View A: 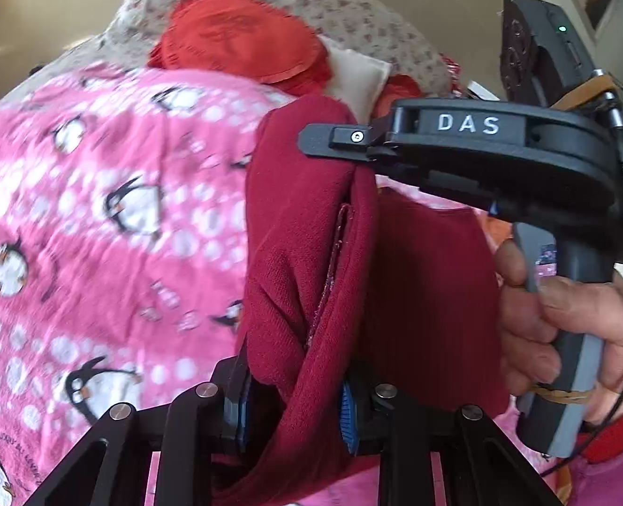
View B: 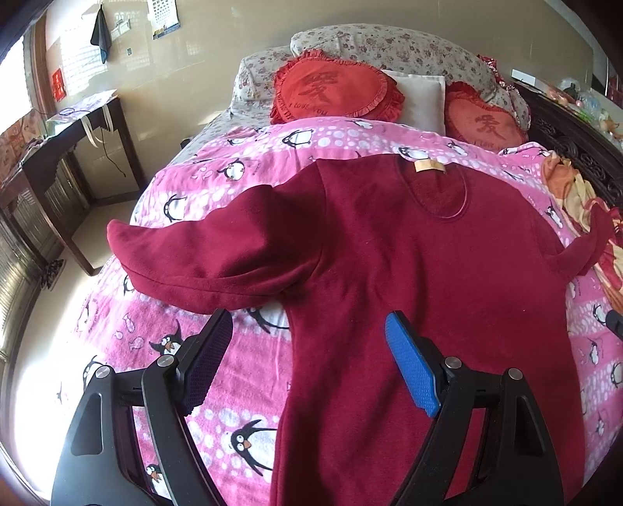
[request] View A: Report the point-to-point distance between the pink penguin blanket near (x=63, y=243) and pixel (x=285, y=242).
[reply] 7.1 inches.
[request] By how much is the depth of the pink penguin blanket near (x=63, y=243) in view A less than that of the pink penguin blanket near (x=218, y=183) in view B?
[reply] 7.0 inches.
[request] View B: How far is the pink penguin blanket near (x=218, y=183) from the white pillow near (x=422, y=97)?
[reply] 28.8 inches.
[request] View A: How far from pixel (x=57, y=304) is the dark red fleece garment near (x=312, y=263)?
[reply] 6.9 inches.
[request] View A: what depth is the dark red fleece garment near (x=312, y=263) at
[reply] 3.9 inches.
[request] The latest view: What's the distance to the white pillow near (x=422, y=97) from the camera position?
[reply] 24.3 inches.
